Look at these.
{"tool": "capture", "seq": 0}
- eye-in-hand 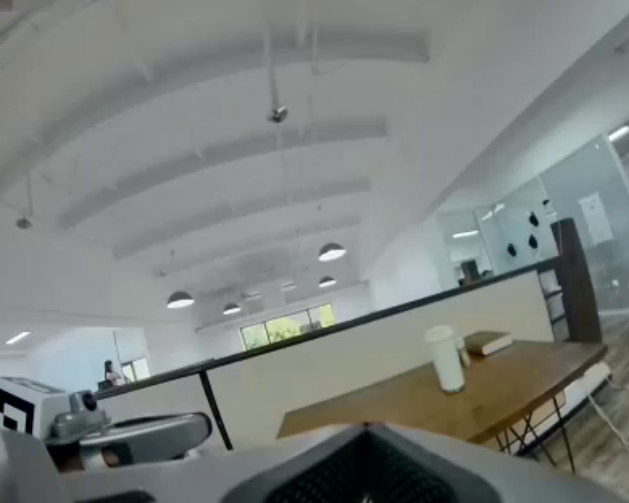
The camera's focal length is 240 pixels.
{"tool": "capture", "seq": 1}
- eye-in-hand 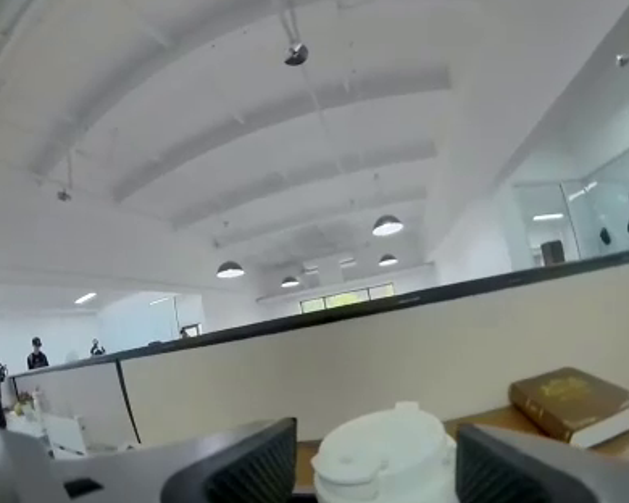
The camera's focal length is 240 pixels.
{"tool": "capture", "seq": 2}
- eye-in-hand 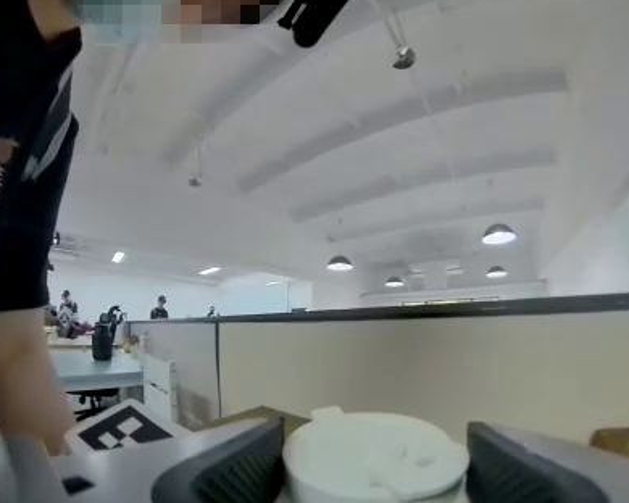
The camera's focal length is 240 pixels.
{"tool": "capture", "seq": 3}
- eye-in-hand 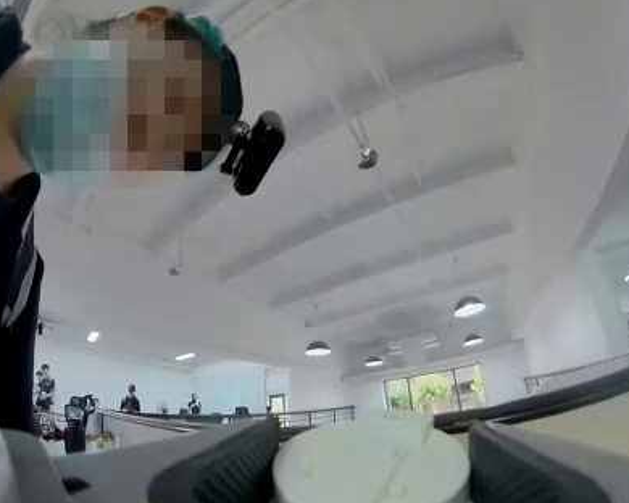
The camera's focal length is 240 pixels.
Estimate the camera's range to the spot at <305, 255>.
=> 4.33 m
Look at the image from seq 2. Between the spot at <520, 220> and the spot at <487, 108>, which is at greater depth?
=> The spot at <520, 220>
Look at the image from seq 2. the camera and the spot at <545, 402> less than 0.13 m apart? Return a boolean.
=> False
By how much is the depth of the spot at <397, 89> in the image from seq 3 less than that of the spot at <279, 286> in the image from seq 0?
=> 4.34 m
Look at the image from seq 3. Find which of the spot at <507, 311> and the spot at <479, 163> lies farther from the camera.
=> The spot at <507, 311>
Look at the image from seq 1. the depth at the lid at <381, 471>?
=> 0.08 m
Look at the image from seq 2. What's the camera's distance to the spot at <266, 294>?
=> 6.84 m
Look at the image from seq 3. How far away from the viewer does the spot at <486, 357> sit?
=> 4.36 m
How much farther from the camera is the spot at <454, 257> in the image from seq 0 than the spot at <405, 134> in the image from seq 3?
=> 1.22 m
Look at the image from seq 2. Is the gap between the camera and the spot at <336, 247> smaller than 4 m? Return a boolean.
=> False
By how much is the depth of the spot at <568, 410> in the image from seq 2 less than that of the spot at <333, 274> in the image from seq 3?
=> 4.56 m
